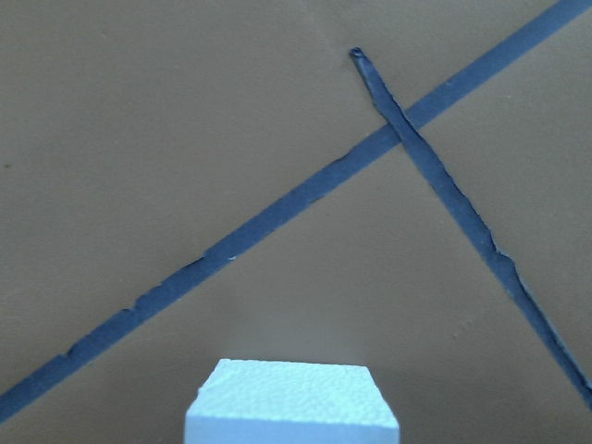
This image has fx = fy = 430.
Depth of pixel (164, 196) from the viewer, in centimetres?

Roughly 15.9 cm from the viewpoint.

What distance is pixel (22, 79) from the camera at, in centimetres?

About 16.1 cm from the camera.

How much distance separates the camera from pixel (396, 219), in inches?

About 6.3 in.

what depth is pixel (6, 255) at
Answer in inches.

6.3 in.

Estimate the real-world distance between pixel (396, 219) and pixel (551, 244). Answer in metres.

It comes to 0.058 m.

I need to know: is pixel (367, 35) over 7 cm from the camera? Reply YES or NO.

YES

